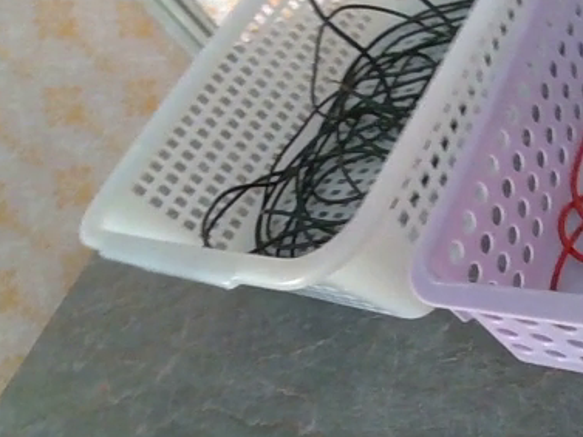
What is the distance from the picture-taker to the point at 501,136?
257 millimetres

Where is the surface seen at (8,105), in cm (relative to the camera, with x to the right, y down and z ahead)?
(-29.9, -11.9, 68.9)

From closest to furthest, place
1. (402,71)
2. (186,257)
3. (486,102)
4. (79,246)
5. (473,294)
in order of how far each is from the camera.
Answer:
(473,294)
(486,102)
(186,257)
(402,71)
(79,246)

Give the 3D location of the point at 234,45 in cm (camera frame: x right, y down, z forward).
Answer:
(-4.2, -13.1, 47.3)

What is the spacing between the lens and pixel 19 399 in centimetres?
56.6

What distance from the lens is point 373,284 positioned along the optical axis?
0.260 metres

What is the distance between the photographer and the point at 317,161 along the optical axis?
0.443 m

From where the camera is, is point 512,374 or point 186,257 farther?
point 186,257

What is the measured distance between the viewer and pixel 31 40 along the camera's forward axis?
705mm

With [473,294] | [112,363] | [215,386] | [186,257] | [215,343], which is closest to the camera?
[473,294]

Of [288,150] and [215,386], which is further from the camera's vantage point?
[288,150]

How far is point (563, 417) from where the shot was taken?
232 mm

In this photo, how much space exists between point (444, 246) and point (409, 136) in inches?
1.78

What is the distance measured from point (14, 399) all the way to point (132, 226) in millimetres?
265

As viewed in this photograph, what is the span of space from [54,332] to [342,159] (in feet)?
1.150

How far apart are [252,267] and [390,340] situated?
108 millimetres

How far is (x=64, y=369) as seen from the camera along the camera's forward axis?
1.778 feet

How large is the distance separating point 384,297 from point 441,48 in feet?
0.799

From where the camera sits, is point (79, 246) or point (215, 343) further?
point (79, 246)

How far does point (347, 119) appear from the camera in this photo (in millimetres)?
450

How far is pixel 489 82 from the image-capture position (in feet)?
0.838

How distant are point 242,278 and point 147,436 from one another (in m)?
0.210

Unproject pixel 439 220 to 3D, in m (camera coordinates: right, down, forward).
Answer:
(0.058, 0.001, 0.230)
